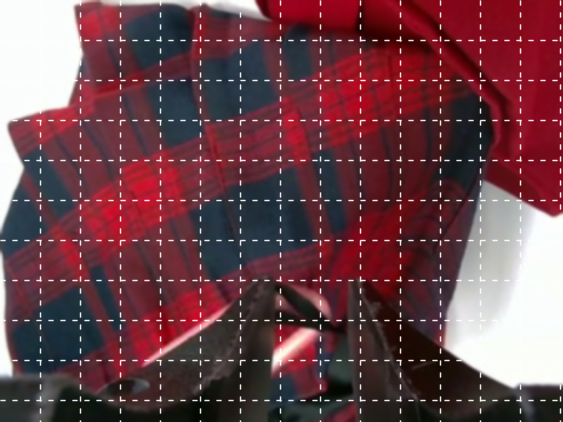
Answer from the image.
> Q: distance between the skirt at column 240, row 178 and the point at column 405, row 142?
around 8.8 centimetres
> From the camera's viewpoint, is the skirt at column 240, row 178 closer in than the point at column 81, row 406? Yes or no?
no
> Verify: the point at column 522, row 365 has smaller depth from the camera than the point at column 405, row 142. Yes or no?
no
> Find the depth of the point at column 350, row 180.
around 25.7 centimetres
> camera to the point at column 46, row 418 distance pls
around 3.6 centimetres
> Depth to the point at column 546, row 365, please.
around 28.1 centimetres
